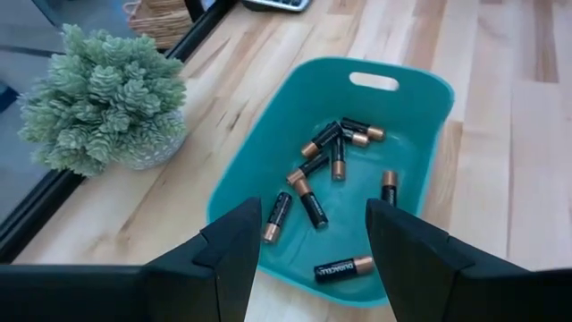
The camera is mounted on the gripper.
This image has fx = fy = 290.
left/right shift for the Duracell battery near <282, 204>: Left 16 millimeters.
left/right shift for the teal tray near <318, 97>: Right 21 millimeters.
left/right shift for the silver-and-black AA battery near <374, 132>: Right 78 millimeters.
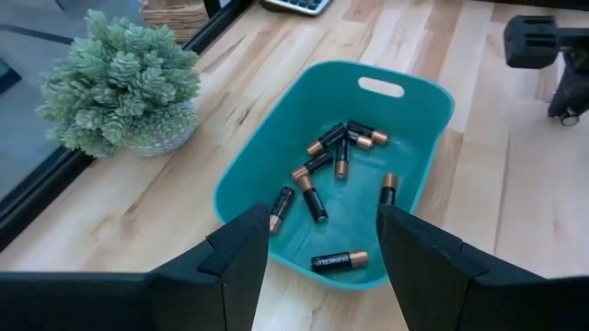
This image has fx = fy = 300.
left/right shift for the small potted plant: Left 174 millimeters.
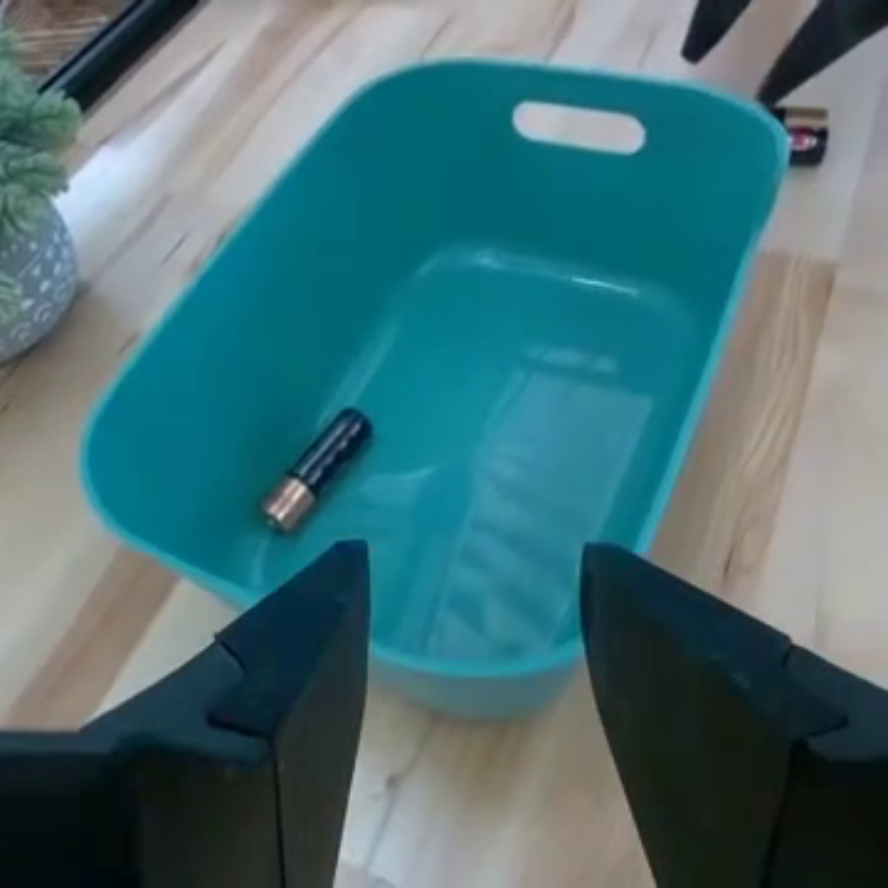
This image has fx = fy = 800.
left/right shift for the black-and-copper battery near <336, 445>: Left 33 millimeters.
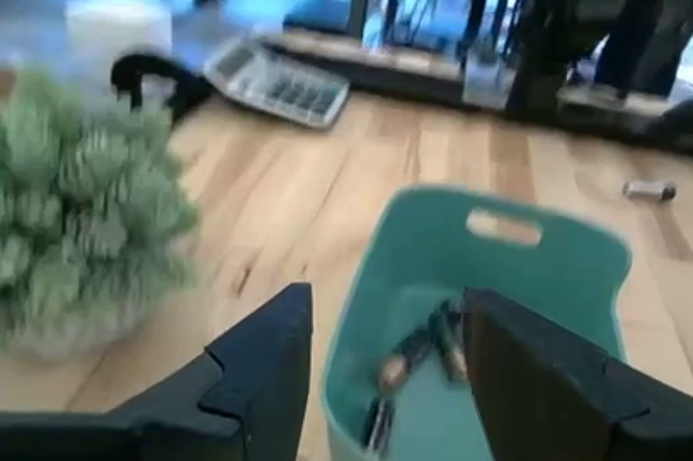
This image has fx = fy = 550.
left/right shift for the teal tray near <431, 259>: Right 50 millimeters.
